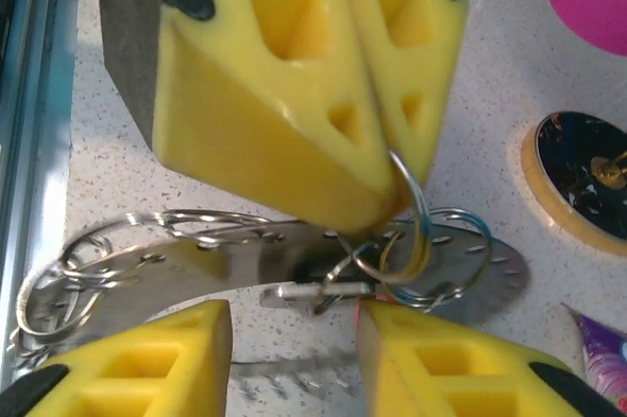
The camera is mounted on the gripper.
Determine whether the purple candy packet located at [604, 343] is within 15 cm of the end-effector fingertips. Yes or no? No
